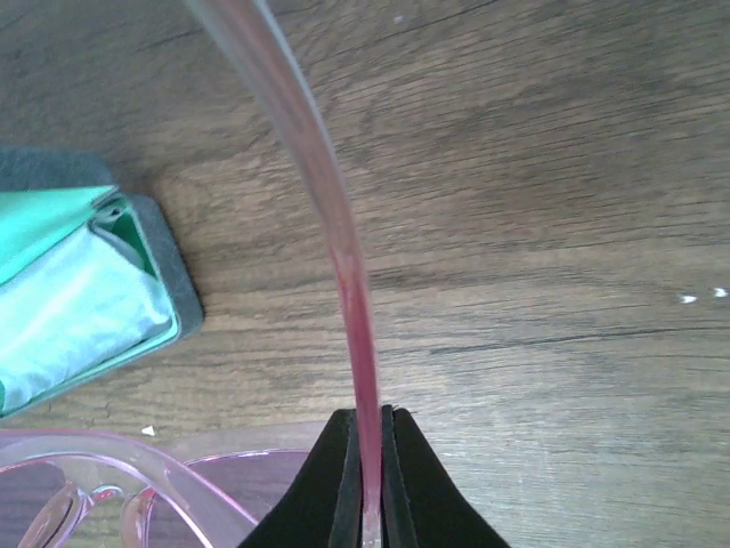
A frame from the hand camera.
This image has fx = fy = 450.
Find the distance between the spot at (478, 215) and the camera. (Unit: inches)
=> about 6.0 in
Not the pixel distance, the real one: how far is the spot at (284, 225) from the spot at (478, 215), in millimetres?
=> about 75 mm
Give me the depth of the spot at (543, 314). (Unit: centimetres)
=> about 14.9 cm
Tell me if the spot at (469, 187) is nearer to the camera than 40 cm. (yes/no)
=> yes
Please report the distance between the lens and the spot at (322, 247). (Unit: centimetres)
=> about 17.4 cm
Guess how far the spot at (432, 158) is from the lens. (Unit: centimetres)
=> about 15.4 cm
